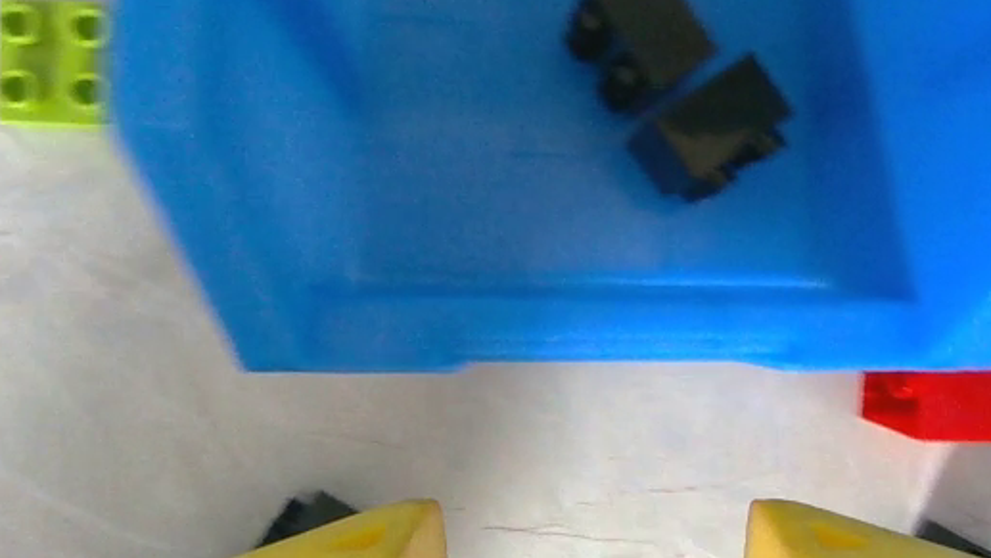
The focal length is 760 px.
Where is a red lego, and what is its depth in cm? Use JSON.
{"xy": [926, 407], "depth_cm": 19.9}
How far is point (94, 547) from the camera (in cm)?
19.6
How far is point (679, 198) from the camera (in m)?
0.212
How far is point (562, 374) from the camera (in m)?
0.216
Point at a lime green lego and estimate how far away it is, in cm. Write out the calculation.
Pixel: (52, 83)
Edges: (50, 125), (54, 1)
Size in pixels = sqrt((54 - 50)**2 + (125 - 1)**2) = 124 px
True size ~ 3.1 cm
Depth = focal length * true size / size in pixels = 760 * 3.1 / 124 = 19.0 cm
